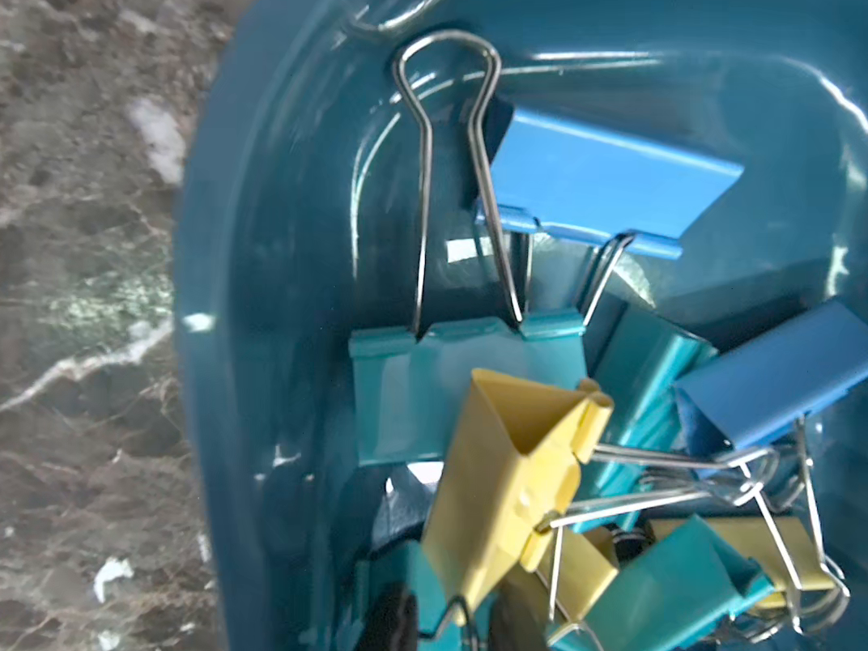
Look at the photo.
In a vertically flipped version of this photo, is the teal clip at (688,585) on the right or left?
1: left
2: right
2: right
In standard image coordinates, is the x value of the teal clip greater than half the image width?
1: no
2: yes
2: yes
